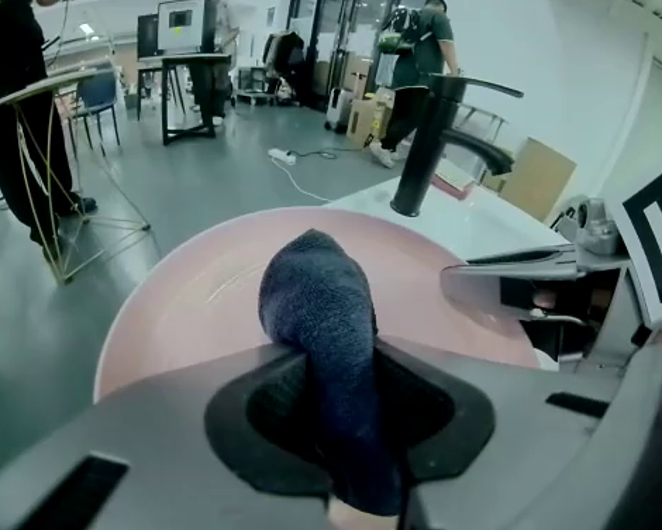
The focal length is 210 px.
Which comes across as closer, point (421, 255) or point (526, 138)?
point (421, 255)

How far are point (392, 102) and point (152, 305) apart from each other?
271.0 centimetres

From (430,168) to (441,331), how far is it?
0.609ft

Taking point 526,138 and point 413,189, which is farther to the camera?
point 526,138

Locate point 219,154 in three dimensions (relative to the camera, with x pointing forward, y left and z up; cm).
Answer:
(144.2, 89.8, 84.5)

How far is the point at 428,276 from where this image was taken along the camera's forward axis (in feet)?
0.615

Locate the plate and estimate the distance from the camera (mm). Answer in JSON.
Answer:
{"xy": [175, 296], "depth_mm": 128}

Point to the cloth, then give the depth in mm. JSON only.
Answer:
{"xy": [319, 291], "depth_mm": 102}

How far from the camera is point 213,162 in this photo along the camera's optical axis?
1.341m

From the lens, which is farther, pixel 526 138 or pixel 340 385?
pixel 526 138

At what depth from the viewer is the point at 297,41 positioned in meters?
2.536

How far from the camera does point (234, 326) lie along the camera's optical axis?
145 millimetres

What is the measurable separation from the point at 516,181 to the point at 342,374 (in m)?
2.866

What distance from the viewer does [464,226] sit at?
29.7cm

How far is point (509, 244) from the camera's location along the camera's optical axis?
11.53 inches

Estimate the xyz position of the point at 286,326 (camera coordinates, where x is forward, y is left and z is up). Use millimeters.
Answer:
(105, 22, -30)

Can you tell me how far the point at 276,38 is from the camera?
2.450 m

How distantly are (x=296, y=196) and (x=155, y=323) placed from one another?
1.197 meters

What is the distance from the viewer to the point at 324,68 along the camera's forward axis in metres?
2.773
